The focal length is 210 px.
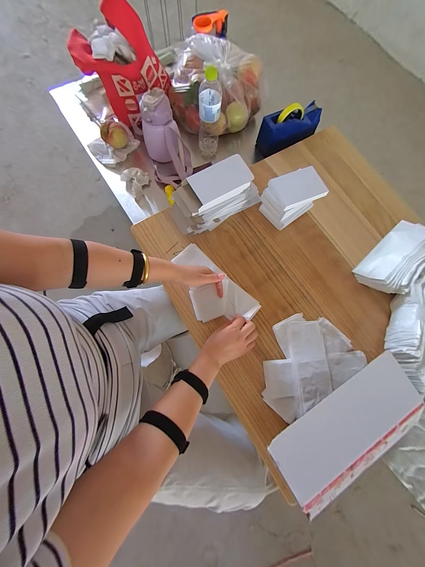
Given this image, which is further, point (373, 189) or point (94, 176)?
point (94, 176)

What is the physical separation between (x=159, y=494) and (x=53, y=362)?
38.1 centimetres

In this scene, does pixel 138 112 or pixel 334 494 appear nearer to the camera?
pixel 334 494

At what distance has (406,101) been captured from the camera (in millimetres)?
1404

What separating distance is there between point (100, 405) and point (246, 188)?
561mm

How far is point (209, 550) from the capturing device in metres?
0.803

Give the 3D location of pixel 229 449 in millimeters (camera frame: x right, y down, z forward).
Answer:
(37, 371, 467)

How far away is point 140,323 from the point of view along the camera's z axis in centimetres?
51.3

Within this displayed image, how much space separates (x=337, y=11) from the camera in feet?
5.624

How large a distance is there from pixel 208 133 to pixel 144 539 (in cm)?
155.1

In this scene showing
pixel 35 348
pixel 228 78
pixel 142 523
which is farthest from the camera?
pixel 142 523

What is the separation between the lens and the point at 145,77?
646 mm

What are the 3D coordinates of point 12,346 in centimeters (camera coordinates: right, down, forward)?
(-17.7, 5.6, 18.4)

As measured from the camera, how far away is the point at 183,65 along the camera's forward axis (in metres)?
0.682

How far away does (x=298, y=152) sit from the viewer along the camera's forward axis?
683 mm

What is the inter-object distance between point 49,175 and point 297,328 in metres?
1.634

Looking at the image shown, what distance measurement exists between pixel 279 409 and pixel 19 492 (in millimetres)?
474

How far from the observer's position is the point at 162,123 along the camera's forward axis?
2.005 feet

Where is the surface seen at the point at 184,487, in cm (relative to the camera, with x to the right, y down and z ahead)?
(-5.5, 39.6, 40.5)

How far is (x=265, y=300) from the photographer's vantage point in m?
0.563

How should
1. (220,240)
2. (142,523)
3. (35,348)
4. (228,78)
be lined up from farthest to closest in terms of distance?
1. (142,523)
2. (228,78)
3. (220,240)
4. (35,348)

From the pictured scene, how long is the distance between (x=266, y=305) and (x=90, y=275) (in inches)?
16.33
